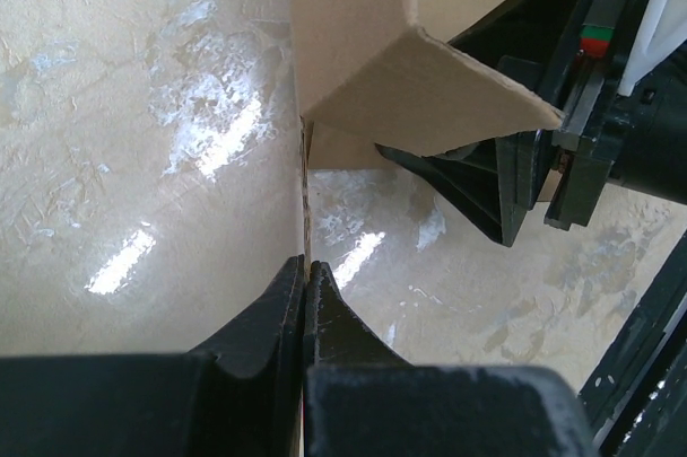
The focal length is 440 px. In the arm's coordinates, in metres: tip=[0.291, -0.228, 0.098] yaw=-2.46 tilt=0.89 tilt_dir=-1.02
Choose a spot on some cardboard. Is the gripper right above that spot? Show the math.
Cardboard: pixel (382, 79)
Spot straight below the gripper: (289, 247)
Error right in the image ≈ 0.009 m
Error up in the image ≈ 0.047 m
Image right, in the arm's axes = (cos(yaw), sin(yaw)) = (cos(-2.46), sin(-2.46)) = (-0.777, -0.630)
Image up, in the arm's axes = (-sin(yaw), cos(yaw)) = (0.630, -0.777)
Move = error right × image right + error up × image up = 0.009 × (-0.777, -0.630) + 0.047 × (0.630, -0.777) = (0.023, -0.042) m
New position = tip + move = (0.291, -0.228) + (0.023, -0.042) = (0.314, -0.270) m
Distance to move = √(0.023² + (-0.042)²) = 0.048 m
Lined up (within 0.02 m)? 0.048 ≥ 0.02, so no
